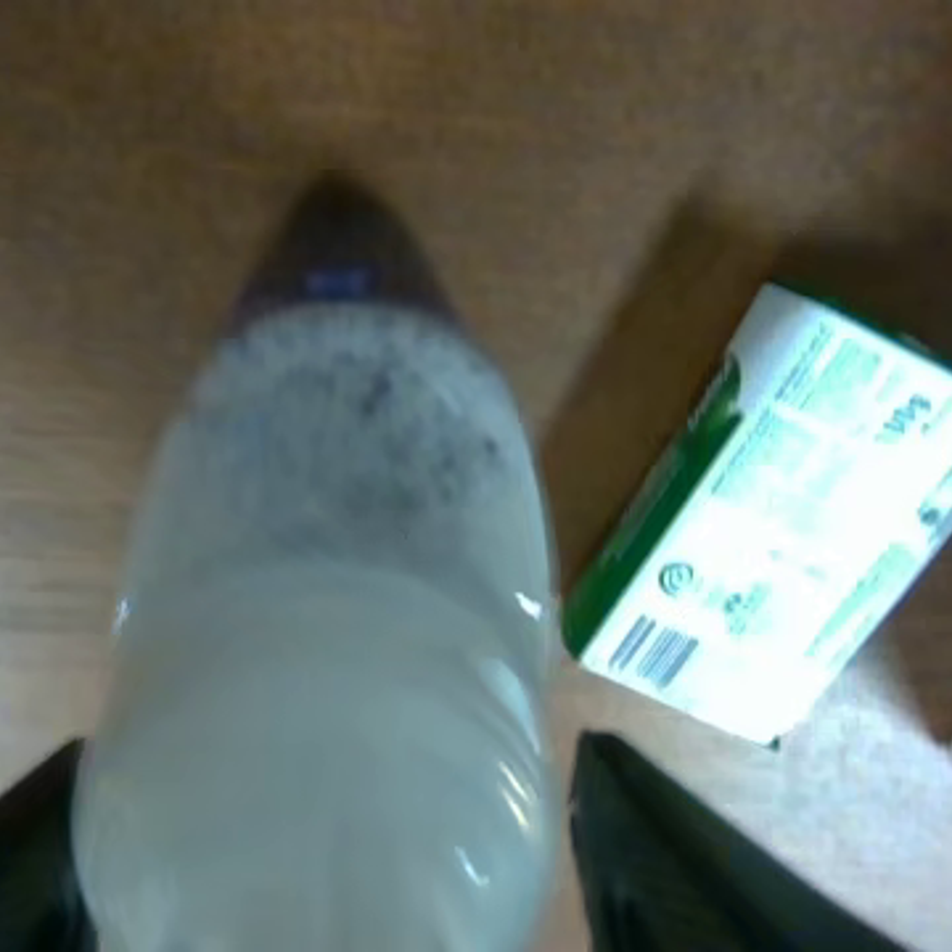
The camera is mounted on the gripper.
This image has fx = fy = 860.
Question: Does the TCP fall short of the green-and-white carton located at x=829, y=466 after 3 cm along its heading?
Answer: Yes

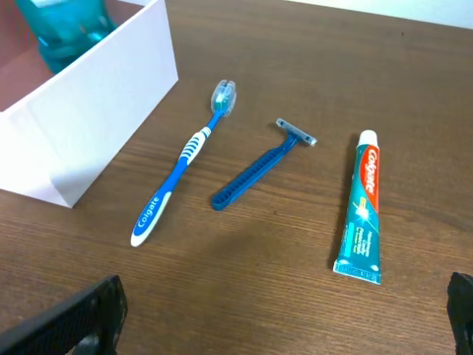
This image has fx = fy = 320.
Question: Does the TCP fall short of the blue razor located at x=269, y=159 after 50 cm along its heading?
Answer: No

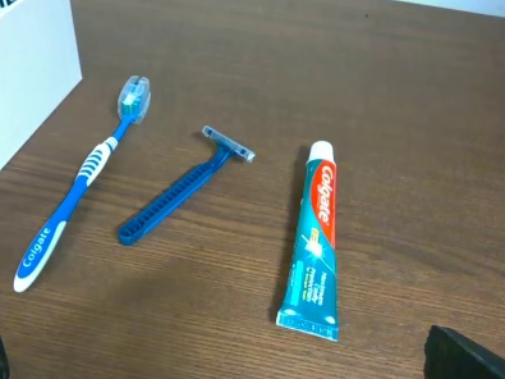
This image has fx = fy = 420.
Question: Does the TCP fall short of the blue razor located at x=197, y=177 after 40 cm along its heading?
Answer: No

